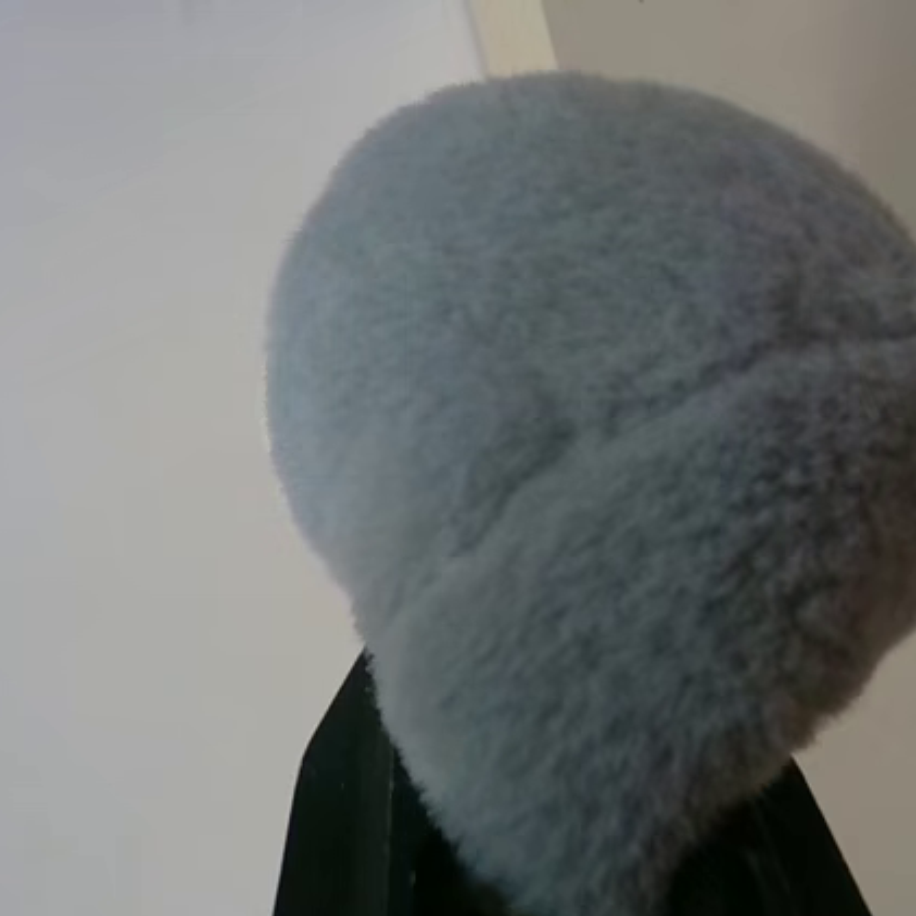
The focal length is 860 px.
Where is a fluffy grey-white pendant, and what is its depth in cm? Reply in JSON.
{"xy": [616, 477], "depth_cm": 5.7}
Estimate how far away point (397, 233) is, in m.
0.067
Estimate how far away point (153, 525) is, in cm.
46.8
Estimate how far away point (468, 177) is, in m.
0.066
